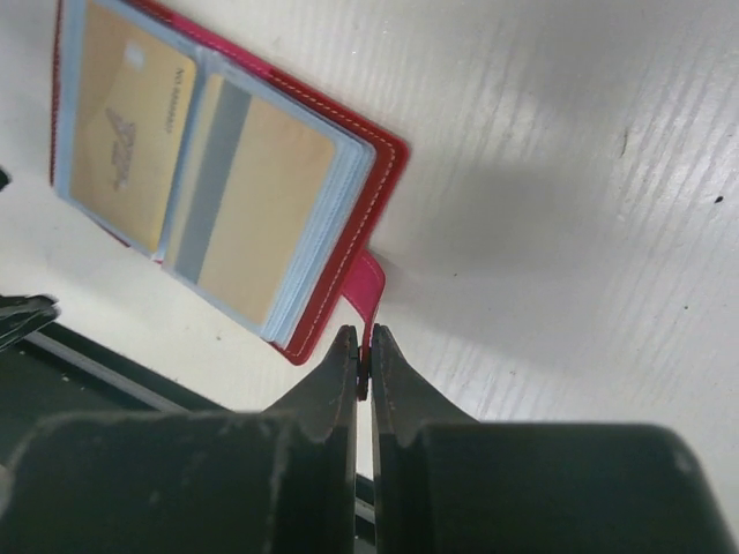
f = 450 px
camera depth of point (x=361, y=244): 16.5 centimeters
point (x=607, y=483) range from camera: 3.1 centimeters
farther object (point (x=532, y=161) | point (x=68, y=70)): point (x=68, y=70)
depth at point (x=231, y=100): 16.5 centimeters
